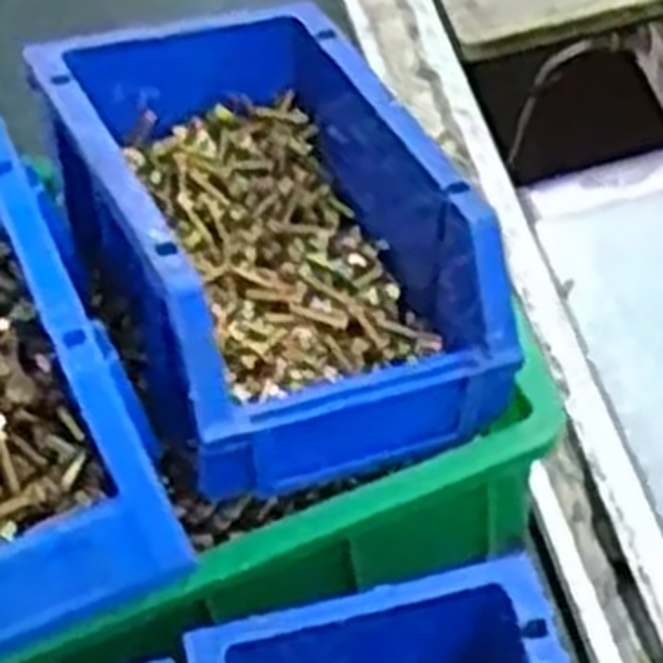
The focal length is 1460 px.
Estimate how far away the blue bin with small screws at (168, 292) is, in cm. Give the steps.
Endpoints: (225, 15), (354, 477)
Physical size ≈ 14.5 cm
Size in pixels = √((354 − 225)² + (477 − 15)²) = 480 px
Depth = focal length × physical size ÷ size in pixels = 1460 × 14.5 ÷ 480 = 44.1 cm
